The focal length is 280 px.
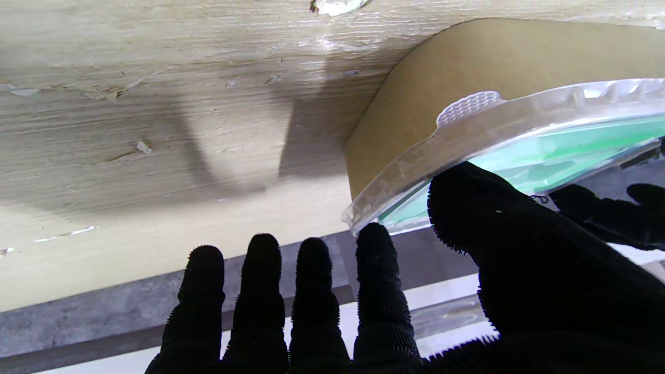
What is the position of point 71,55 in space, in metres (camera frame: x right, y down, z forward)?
(-0.061, -0.033, 0.068)

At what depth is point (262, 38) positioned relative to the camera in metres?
0.078

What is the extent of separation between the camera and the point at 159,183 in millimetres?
141

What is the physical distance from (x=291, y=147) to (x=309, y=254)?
0.055 m

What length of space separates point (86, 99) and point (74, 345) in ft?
1.293

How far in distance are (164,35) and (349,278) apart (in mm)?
364

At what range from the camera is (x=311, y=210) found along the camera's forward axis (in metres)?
0.268

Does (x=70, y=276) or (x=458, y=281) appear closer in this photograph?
(x=70, y=276)

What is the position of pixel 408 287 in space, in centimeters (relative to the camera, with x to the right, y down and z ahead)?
(11.9, 13.6, 39.1)

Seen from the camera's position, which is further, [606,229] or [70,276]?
[70,276]

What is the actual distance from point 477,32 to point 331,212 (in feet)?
0.733

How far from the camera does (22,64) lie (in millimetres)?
67

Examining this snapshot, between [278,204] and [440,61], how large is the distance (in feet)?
0.526

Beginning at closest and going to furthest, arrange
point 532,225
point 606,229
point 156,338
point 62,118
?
1. point 532,225
2. point 62,118
3. point 606,229
4. point 156,338

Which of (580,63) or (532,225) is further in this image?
(580,63)

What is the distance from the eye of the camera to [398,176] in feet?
0.292

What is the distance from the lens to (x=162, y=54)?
0.075 metres

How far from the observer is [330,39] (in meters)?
0.085

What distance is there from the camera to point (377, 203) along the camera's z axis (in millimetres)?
100

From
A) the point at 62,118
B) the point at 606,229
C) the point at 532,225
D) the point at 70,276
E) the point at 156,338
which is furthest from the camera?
the point at 156,338

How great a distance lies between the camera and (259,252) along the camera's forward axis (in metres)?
0.136

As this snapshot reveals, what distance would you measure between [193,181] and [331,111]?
0.082 metres

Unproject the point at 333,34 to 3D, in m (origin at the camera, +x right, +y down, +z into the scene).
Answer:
(0.003, -0.046, 0.084)
